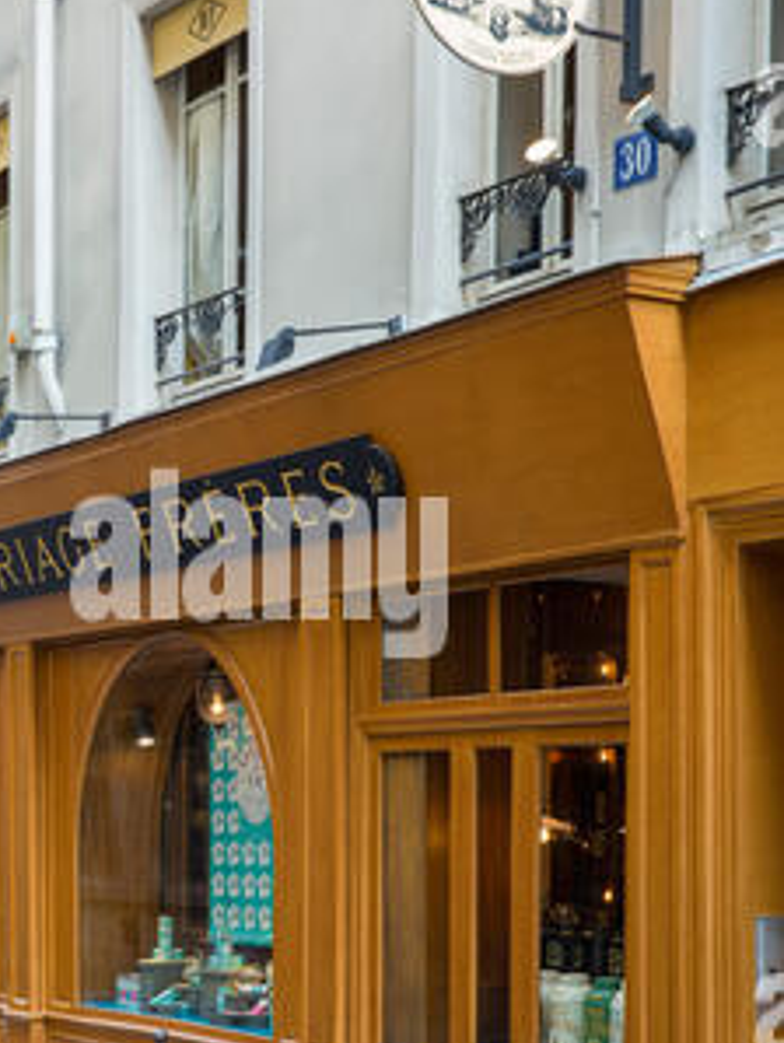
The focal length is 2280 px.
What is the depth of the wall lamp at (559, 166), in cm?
889.1
